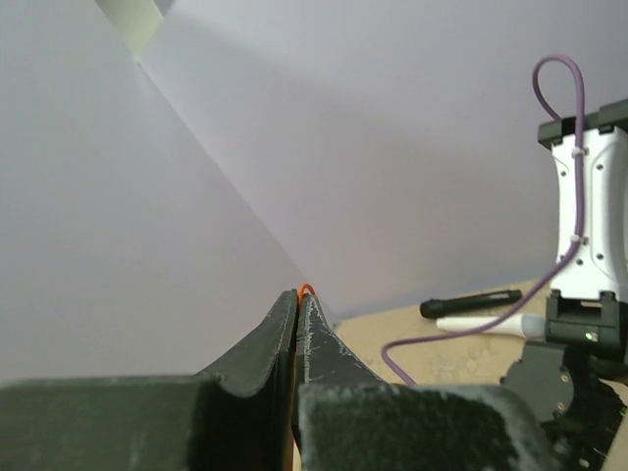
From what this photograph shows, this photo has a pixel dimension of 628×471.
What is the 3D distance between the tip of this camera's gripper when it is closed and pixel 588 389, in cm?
30.4

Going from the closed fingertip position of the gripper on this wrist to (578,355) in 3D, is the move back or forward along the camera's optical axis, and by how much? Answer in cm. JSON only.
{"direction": "forward", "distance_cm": 17.9}

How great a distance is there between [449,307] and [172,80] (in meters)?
0.895

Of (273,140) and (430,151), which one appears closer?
(430,151)

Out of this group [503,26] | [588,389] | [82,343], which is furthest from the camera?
[82,343]

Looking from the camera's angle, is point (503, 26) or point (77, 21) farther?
point (77, 21)

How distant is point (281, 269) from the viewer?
1.118 metres

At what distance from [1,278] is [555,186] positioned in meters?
1.016

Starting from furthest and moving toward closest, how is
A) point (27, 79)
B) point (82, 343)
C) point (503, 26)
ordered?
1. point (27, 79)
2. point (82, 343)
3. point (503, 26)

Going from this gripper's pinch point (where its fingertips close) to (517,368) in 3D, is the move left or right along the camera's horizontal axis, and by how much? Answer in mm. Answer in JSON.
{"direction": "right", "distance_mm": 183}

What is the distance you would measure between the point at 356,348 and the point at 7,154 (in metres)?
0.871

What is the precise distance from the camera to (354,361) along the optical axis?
0.083 metres

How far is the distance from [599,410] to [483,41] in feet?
1.977

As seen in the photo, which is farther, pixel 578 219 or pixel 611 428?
pixel 578 219

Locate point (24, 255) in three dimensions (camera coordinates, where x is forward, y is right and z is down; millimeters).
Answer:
(656, -514, 29)

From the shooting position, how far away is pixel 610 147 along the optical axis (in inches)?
15.13

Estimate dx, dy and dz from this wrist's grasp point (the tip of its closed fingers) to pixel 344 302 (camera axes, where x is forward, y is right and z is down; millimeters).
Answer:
(1033, 84, 173)

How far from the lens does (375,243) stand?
1.011 m

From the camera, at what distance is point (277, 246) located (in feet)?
3.721

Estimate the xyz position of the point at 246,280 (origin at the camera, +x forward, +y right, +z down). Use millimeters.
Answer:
(1011, -194, 109)

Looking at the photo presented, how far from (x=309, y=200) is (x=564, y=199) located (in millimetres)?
678

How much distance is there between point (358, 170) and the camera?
909 mm

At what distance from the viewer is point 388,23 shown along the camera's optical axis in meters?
0.711

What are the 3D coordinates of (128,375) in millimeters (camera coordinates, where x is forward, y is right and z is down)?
(724, -367, 261)

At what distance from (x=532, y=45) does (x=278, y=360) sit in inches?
29.77

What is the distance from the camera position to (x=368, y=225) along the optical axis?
0.987 meters

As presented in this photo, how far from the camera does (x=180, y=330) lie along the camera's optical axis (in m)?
0.830
